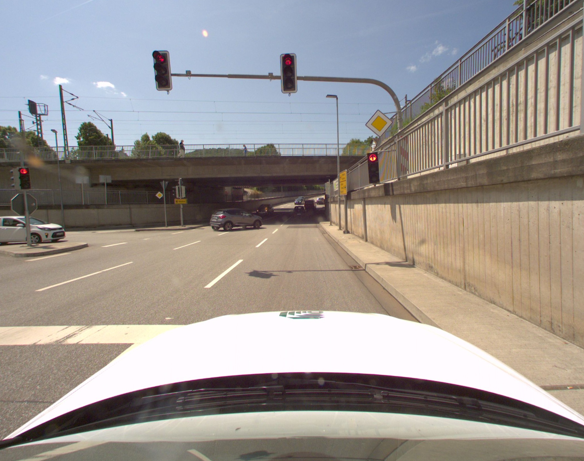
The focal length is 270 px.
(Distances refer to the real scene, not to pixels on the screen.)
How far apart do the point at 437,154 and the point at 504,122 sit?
182 centimetres

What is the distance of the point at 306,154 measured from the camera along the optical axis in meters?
26.4

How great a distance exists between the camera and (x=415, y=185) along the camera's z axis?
5.67 m

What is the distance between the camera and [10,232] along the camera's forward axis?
1397 cm

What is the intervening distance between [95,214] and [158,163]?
7.09m

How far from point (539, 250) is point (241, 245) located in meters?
9.97

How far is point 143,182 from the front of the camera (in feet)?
103

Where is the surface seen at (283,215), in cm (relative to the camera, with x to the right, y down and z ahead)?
(-125, -220, 3899)

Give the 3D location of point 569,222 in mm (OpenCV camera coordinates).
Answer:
(2687, -77, 2556)

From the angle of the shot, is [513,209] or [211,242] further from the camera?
[211,242]

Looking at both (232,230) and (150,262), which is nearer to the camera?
(150,262)

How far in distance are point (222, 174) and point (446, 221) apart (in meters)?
26.0

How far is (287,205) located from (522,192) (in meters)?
60.5

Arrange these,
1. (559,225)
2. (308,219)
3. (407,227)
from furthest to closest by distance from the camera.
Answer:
1. (308,219)
2. (407,227)
3. (559,225)

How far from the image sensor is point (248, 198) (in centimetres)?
5004

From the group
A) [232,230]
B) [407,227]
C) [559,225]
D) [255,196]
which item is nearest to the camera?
[559,225]

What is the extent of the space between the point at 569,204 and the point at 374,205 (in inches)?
275

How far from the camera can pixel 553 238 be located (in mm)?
2745

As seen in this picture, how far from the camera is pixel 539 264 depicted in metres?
2.96

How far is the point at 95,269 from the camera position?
7395 millimetres

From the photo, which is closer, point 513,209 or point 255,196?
point 513,209

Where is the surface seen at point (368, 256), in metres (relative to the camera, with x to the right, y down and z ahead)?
(2.21, 0.72, 7.82)

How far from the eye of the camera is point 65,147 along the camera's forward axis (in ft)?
77.8
